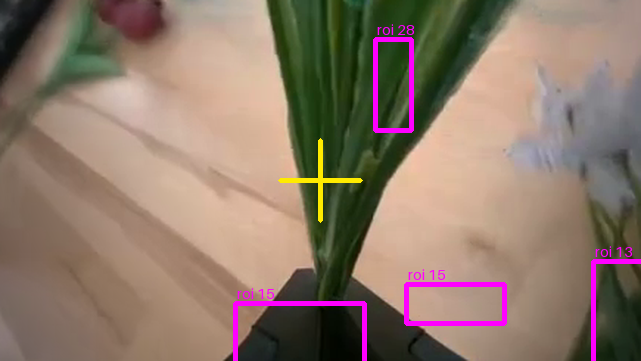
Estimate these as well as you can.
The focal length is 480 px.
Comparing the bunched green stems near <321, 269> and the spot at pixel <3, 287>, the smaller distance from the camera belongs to the bunched green stems near <321, 269>.
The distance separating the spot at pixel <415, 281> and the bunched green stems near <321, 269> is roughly 13.0 cm.
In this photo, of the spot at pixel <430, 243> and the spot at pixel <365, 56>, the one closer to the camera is the spot at pixel <365, 56>.
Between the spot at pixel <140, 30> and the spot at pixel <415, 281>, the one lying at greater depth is the spot at pixel <140, 30>.
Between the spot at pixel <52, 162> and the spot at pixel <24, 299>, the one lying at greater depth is the spot at pixel <52, 162>.
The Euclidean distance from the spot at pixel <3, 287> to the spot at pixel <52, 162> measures 11.9 cm.
